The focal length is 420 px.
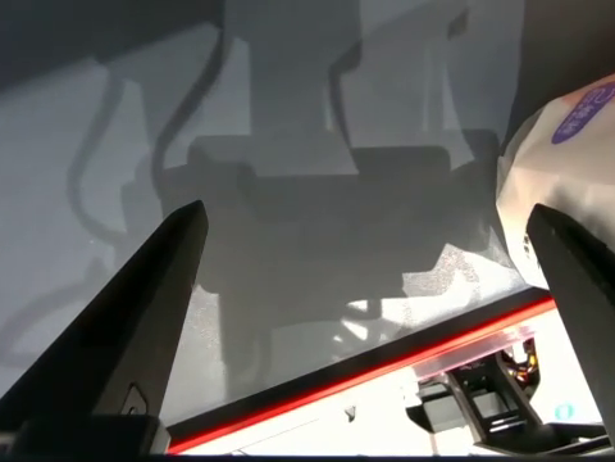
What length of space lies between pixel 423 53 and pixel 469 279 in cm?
8.1

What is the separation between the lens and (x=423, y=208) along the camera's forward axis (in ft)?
0.47

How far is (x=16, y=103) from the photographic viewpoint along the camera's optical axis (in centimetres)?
13.3

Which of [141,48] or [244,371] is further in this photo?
[244,371]

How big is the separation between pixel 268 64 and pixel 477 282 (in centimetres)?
10.6

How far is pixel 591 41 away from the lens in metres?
0.13

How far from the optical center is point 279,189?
139mm

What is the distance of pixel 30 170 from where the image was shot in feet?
0.45

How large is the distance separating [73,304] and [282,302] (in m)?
0.07

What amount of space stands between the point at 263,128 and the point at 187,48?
32 millimetres

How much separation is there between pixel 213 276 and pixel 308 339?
41 millimetres

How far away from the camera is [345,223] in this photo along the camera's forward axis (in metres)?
0.14

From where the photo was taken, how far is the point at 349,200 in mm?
141

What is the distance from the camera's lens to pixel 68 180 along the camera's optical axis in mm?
137

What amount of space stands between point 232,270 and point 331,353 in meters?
0.05

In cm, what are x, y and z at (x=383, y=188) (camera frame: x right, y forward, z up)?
(2.6, 14.0, 1.4)

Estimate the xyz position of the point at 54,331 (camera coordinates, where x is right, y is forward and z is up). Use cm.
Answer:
(-8.6, 14.9, -3.4)

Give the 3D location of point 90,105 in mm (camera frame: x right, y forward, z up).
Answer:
(-65, 133, 38)

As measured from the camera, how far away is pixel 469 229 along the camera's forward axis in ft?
0.48
